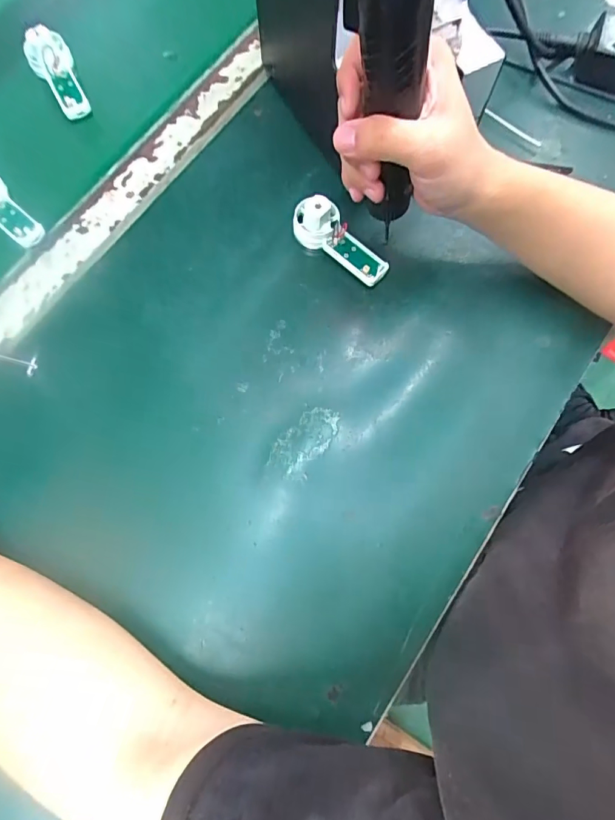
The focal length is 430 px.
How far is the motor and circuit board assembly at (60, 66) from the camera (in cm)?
40.8
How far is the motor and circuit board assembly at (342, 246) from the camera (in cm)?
36.7
